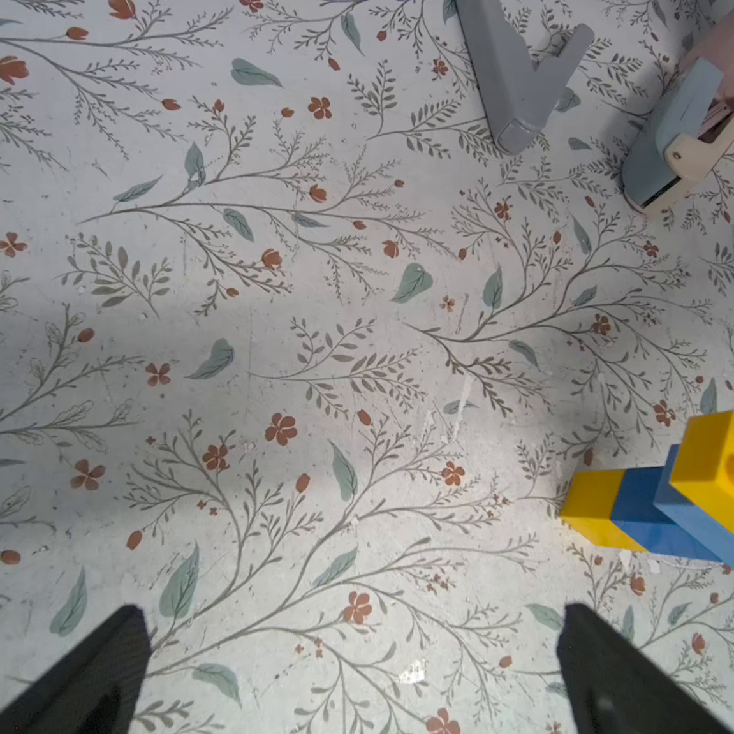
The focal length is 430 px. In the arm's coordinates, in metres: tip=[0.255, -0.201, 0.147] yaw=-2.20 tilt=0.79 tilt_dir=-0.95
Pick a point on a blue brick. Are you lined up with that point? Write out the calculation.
Blue brick: at (638, 516)
Where the gripper would land if lowered straight down: (271, 559)
Offset right in the image ≈ 0.180 m
Offset up in the image ≈ 0.019 m
Image right, in the arm's axes = (cos(yaw), sin(yaw)) = (cos(-2.20), sin(-2.20)) = (-0.589, -0.808)
Image up, in the arm's axes = (-sin(yaw), cos(yaw)) = (0.808, -0.589)
Move = offset right × image right + offset up × image up = 0.180 × (-0.589, -0.808) + 0.019 × (0.808, -0.589) = (-0.091, -0.157) m
Target = tip + move = (0.255, -0.201) + (-0.091, -0.157) = (0.164, -0.358) m
Distance to move = √((-0.091)² + (-0.157)²) = 0.181 m
Lined up (within 0.02 m)? 0.181 ≥ 0.02, so no
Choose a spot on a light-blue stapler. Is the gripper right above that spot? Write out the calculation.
Light-blue stapler: at (692, 129)
Where the gripper would land if lowered straight down: (271, 559)
Offset right in the image ≈ 0.307 m
Offset up in the image ≈ 0.290 m
Image right, in the arm's axes = (cos(yaw), sin(yaw)) = (cos(-2.20), sin(-2.20)) = (-0.589, -0.808)
Image up, in the arm's axes = (-sin(yaw), cos(yaw)) = (0.808, -0.589)
Move = offset right × image right + offset up × image up = 0.307 × (-0.589, -0.808) + 0.290 × (0.808, -0.589) = (0.053, -0.419) m
Target = tip + move = (0.255, -0.201) + (0.053, -0.419) = (0.308, -0.620) m
Distance to move = √(0.053² + (-0.419)²) = 0.422 m
Lined up (within 0.02 m)? 0.422 ≥ 0.02, so no
